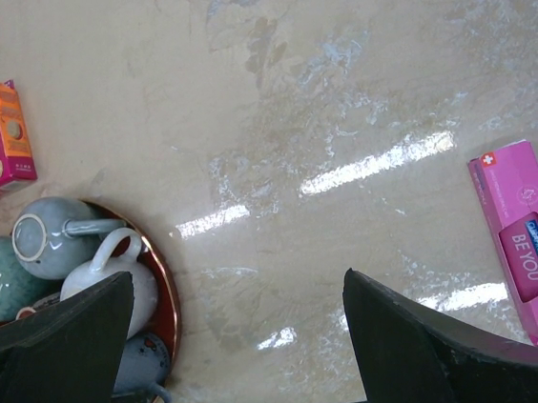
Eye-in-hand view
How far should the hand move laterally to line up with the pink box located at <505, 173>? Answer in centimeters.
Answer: 21.4 centimeters to the right.
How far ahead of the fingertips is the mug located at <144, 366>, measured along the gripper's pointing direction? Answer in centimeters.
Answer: 7.0 centimeters.
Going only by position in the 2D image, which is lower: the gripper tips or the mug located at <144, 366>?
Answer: The mug located at <144, 366>.
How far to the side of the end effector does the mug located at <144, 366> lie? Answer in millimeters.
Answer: 105 millimeters to the left.
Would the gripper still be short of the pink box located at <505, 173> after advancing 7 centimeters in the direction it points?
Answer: Yes.
